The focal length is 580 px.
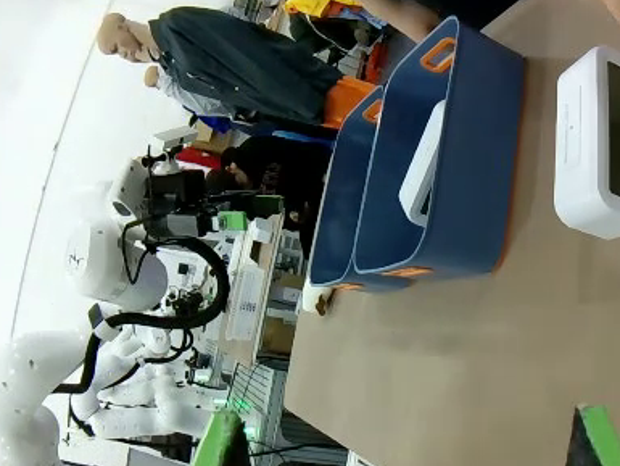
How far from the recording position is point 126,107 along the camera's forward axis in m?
5.59

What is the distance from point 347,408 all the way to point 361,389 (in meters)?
0.06

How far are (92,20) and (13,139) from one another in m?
1.48

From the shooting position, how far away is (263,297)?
2098 millimetres

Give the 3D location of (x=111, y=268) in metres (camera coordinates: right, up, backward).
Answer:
(-0.273, -0.046, -0.769)

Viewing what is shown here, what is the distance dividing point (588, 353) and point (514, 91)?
11.99 inches

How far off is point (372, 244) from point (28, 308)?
5.08 metres

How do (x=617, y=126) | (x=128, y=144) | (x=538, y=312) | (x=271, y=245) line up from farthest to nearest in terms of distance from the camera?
(x=128, y=144) → (x=271, y=245) → (x=538, y=312) → (x=617, y=126)

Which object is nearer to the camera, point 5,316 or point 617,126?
point 617,126

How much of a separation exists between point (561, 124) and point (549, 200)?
123 mm

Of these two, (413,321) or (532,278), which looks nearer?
(532,278)

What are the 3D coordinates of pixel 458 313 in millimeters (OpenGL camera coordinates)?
(163, -89, -627)

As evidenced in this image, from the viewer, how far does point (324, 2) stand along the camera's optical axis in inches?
129.65

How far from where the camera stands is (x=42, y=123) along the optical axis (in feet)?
17.29

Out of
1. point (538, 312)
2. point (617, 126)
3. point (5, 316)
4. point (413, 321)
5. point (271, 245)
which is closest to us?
point (617, 126)

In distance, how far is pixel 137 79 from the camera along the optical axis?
5648 mm

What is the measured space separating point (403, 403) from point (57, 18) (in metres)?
5.96

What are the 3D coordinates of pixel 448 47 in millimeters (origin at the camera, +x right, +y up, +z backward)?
(161, 224, -662)

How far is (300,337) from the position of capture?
1251 millimetres

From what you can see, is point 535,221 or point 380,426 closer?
point 535,221

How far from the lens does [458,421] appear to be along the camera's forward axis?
56.8 cm

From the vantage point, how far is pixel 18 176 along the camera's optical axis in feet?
16.76

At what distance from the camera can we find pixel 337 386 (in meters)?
0.95
